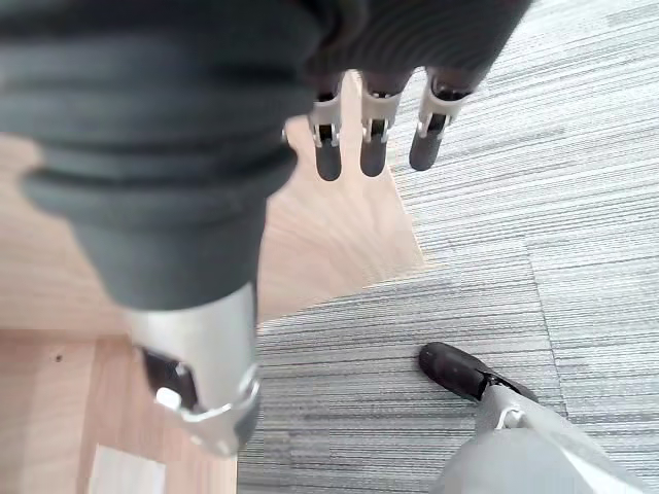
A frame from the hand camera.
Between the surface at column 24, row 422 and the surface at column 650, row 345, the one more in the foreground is the surface at column 24, row 422.
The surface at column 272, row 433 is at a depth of 25.3 inches.
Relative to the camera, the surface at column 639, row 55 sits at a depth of 23.8 inches.
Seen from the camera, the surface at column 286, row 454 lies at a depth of 24.6 inches.
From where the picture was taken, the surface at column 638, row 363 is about 19.5 inches away.
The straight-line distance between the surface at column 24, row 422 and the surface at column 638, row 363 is 33.9 inches.
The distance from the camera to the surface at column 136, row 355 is 19.3 inches.
